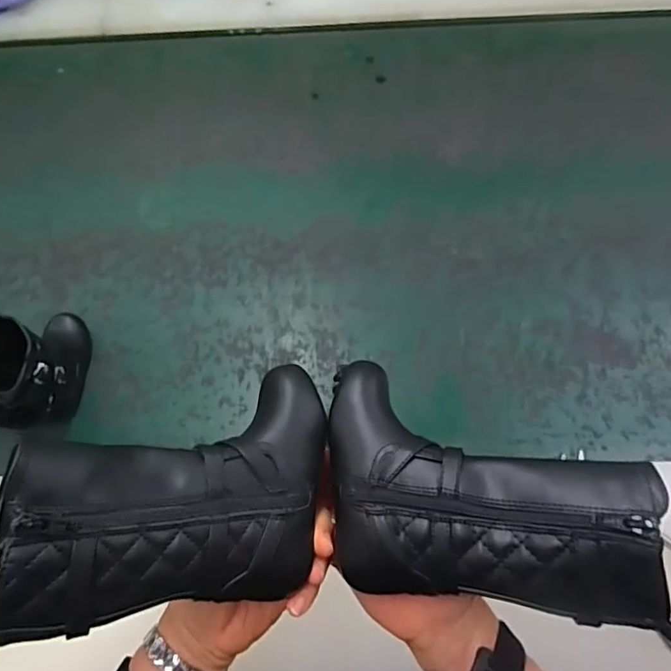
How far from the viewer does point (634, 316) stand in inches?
28.22

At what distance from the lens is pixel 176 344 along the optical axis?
686 mm

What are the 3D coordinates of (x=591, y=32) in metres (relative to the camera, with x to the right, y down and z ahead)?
(0.508, -0.604, 0.985)

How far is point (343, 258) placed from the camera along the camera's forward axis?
0.741 metres

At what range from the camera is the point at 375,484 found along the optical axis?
1.043 ft

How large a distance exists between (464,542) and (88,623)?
20.3 cm

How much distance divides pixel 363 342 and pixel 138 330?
12.40 inches

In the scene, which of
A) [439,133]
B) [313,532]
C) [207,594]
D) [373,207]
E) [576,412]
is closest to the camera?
[207,594]

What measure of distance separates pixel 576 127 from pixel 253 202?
61.1 centimetres

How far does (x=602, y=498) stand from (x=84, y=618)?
27.3cm

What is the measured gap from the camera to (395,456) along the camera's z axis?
1.060ft

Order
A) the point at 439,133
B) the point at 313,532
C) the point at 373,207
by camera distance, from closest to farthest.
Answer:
1. the point at 313,532
2. the point at 373,207
3. the point at 439,133

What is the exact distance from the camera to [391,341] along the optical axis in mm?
688

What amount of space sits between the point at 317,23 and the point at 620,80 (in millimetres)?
600

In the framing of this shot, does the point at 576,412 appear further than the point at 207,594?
Yes

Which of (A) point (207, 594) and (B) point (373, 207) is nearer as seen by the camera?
(A) point (207, 594)

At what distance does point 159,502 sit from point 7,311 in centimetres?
59.4

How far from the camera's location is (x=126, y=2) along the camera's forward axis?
0.864m

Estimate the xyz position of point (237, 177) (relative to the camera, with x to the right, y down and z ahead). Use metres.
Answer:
(-0.170, -0.275, 0.837)

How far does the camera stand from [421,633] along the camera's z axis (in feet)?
1.107

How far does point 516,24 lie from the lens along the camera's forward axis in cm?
99.3

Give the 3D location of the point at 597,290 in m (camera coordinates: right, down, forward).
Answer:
(0.368, -0.066, 0.733)

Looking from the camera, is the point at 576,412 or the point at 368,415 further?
the point at 576,412
